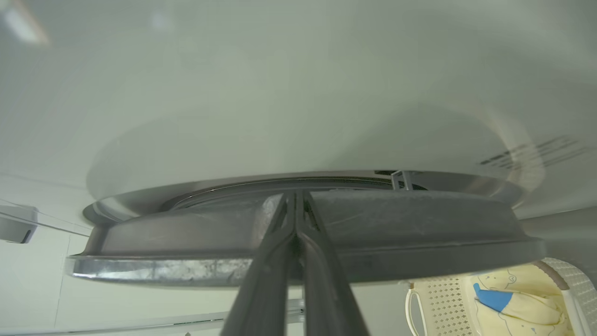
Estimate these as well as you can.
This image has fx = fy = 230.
Who's closer to the camera, pixel x=431, y=309 or pixel x=483, y=300? pixel x=483, y=300
Give me the range from the camera to pixel x=511, y=291. I need it in millimetres. Number only. 378
Which is nearer to us in this shot, pixel x=448, y=319 or pixel x=512, y=322? pixel x=512, y=322
Compute the norm of the vector from pixel x=512, y=322 to pixel x=448, y=319. I need it in millimetres. Number only. 179
Tell me how far it is between pixel x=511, y=291 and pixel x=483, y=300. I need it in millimetres. Number only. 48
